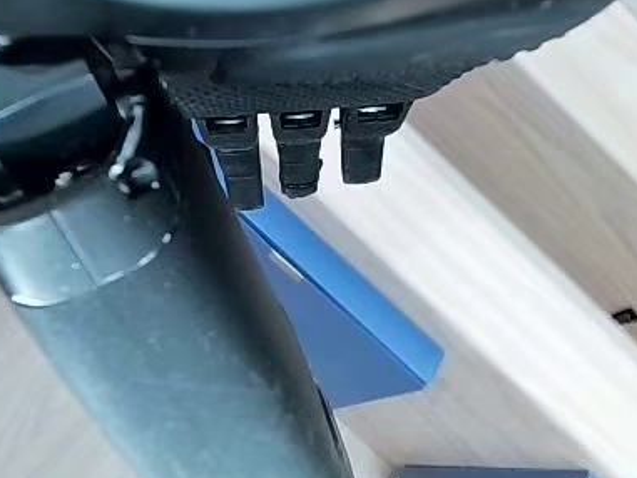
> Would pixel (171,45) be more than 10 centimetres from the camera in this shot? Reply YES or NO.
NO.
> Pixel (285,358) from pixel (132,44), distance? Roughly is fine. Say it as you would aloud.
Five centimetres.
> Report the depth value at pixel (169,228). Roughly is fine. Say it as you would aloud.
Six centimetres.
